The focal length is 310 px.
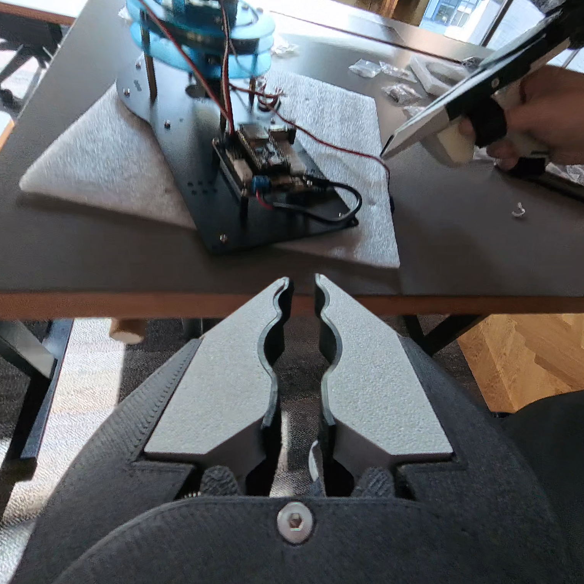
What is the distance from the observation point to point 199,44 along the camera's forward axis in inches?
9.77

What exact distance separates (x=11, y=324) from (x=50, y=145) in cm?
88.1

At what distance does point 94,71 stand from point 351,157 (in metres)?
0.27

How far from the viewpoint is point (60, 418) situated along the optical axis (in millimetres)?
1036

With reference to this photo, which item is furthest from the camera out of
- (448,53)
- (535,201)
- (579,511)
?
(448,53)

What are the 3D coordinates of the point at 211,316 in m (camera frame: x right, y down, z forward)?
(-0.058, 0.019, 0.229)

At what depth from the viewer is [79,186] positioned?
0.23m

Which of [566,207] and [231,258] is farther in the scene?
[566,207]

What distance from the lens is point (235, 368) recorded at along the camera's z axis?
85 millimetres

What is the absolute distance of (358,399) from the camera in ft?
0.24

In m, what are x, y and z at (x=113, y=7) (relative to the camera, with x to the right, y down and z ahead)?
(-0.224, -0.357, 0.422)

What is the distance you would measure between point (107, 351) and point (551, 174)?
4.467ft

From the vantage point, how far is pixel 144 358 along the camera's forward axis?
120.5 centimetres

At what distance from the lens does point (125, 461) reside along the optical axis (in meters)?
0.06

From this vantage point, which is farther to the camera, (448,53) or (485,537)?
(448,53)

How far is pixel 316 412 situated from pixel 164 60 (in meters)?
1.19

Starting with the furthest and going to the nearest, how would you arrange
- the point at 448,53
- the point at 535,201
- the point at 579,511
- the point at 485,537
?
the point at 448,53
the point at 535,201
the point at 579,511
the point at 485,537

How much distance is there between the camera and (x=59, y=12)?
1201 millimetres

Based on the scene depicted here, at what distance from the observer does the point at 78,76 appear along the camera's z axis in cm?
31.7

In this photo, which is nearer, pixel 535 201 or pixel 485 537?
pixel 485 537

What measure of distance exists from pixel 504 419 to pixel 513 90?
314 mm

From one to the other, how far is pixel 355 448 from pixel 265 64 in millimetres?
336

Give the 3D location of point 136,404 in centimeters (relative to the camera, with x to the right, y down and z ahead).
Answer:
(-3.8, 2.8, 7.6)
